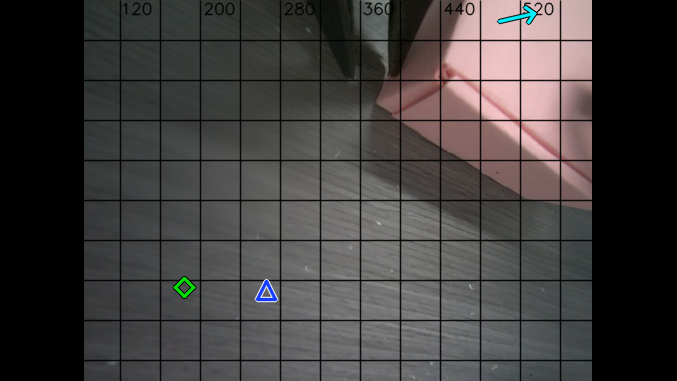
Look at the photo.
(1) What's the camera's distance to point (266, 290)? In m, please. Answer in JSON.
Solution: {"answer_m": 0.096}
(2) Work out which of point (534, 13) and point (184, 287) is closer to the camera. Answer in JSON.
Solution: {"answer": "point (534, 13)"}
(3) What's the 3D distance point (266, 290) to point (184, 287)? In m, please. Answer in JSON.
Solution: {"answer_m": 0.028}
